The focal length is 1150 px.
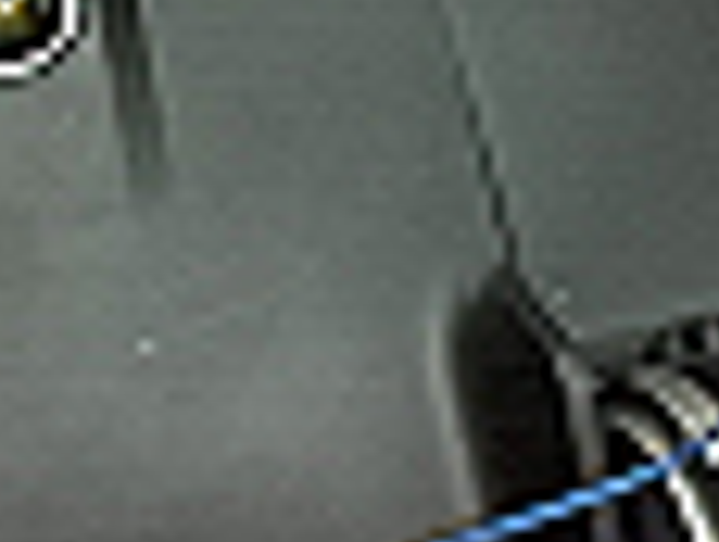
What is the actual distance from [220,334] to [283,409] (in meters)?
0.037

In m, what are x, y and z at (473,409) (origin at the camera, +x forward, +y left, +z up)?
(0.435, -0.043, -0.051)

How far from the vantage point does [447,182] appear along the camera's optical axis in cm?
46.1

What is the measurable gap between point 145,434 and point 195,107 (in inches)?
4.98

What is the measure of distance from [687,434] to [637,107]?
0.653ft

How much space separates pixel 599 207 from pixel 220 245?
17.1cm

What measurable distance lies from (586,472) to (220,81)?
0.676ft

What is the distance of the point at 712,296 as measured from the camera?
0.504m

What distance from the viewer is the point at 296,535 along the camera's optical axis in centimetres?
42.3

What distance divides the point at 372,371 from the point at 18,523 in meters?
0.133

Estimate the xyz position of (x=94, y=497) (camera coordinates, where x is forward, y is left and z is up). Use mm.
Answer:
(422, 92, -79)

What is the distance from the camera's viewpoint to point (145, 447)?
1.401ft

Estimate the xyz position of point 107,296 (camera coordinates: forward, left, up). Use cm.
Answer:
(43.7, 9.3, -0.8)

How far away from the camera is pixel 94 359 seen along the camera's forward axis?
16.99 inches

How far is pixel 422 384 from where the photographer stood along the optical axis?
0.438m

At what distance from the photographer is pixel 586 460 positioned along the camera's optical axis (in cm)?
39.7

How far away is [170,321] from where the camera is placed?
438mm

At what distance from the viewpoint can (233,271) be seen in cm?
44.5
